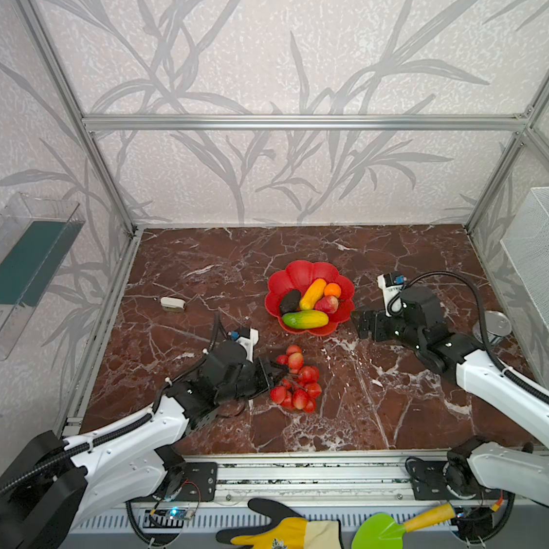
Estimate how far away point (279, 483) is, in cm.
76.9
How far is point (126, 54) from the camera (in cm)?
84.7
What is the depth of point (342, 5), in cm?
78.0
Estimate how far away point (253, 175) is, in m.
1.126
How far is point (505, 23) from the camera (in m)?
0.810
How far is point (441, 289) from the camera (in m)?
1.078
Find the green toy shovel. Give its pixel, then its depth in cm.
(377, 531), 70.0 cm
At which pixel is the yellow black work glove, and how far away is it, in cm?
(285, 528), 68.2 cm
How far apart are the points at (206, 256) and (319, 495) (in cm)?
72.9
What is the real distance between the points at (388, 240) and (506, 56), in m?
0.578
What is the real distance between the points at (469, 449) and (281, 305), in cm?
52.7
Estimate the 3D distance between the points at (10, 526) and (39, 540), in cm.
4.7
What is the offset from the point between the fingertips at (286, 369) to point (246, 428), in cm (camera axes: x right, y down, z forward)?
-9.3, 14.0, 1.1
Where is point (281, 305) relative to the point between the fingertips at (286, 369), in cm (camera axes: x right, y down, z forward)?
-1.4, -12.3, 16.7
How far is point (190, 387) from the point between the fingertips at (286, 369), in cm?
24.5
